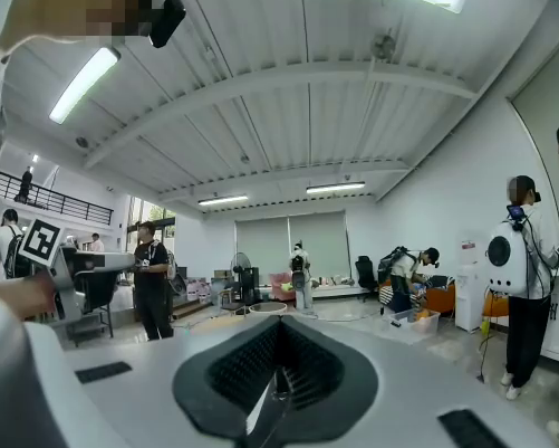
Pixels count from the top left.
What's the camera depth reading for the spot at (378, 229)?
Approx. 4.29 metres.

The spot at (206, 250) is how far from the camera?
Approx. 5.04 metres.

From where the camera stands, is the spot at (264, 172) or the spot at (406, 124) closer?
The spot at (406, 124).

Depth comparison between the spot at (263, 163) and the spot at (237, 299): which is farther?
The spot at (237, 299).

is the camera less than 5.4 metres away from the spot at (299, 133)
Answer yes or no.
Yes.

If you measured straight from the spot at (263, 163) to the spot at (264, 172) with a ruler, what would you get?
Approx. 0.28 metres.

